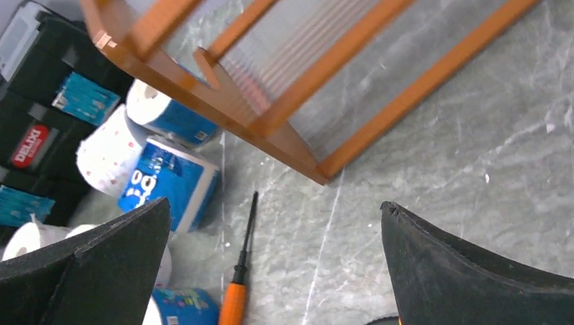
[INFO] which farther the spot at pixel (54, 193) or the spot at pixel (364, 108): spot at pixel (54, 193)
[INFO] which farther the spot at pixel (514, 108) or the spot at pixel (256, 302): spot at pixel (256, 302)
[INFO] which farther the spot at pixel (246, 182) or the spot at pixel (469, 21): spot at pixel (246, 182)
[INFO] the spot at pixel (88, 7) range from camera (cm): 22.3
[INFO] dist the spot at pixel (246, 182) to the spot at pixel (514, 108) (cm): 33.7
